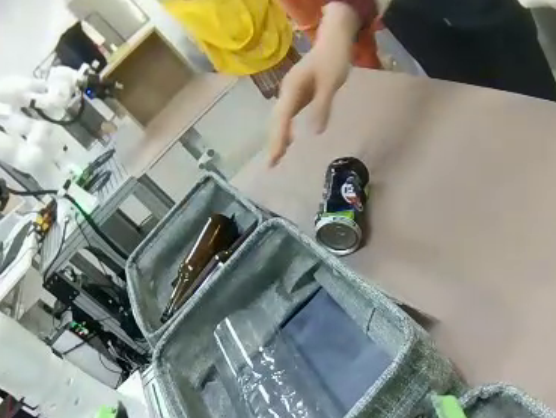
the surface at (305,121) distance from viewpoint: 1032 millimeters.
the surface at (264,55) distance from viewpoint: 2473 millimeters.
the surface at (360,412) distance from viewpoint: 361 millimeters.
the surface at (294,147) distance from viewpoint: 981 millimeters.
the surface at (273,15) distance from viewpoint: 2425 millimeters.
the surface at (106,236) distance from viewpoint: 2248 millimeters.
